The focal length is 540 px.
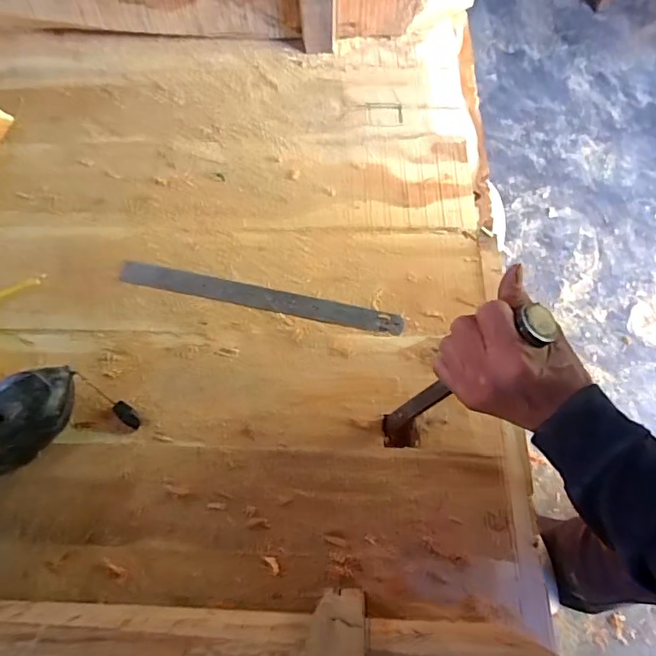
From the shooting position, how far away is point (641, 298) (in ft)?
4.463

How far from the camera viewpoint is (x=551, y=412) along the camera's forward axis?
40.5cm

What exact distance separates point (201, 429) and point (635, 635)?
1041 mm

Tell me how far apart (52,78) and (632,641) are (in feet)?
4.689

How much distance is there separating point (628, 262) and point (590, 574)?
2.946 feet

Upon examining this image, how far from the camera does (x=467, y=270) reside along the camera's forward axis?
650 mm

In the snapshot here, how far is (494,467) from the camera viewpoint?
54.4 centimetres

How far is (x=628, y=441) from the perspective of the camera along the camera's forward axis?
1.287ft

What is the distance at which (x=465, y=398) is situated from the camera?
432mm

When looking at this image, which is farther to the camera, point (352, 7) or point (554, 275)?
point (554, 275)

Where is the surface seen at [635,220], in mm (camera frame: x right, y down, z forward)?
(841, -291, 1469)

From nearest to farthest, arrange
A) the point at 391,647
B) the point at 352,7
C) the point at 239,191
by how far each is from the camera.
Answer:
the point at 391,647, the point at 239,191, the point at 352,7

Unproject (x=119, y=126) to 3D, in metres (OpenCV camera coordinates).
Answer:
(-0.275, -0.264, 0.741)

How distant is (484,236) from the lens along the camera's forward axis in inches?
26.41

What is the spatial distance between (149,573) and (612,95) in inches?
72.98

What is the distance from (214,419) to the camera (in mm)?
568

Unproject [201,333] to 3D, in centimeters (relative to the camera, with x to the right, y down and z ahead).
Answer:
(-14.2, 0.8, 61.1)

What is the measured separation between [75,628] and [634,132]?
1820 mm

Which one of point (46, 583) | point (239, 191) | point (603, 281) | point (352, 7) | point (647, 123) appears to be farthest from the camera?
point (647, 123)

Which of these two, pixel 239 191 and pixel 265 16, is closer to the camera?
pixel 239 191

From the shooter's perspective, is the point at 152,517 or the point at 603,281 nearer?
the point at 152,517

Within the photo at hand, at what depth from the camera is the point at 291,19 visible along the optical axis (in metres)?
0.783

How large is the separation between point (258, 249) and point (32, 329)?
271 mm
